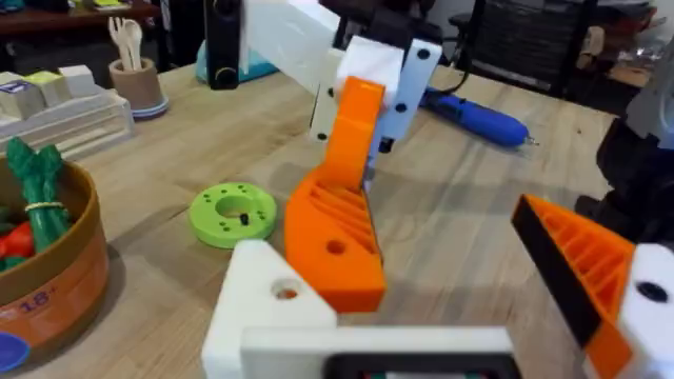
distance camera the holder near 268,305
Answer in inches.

4.0 in

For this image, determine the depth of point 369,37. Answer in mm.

229 mm

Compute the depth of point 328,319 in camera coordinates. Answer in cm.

9.7 cm

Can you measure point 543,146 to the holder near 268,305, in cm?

65.5 cm

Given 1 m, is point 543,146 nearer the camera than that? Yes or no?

Yes

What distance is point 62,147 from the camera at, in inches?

17.9 in

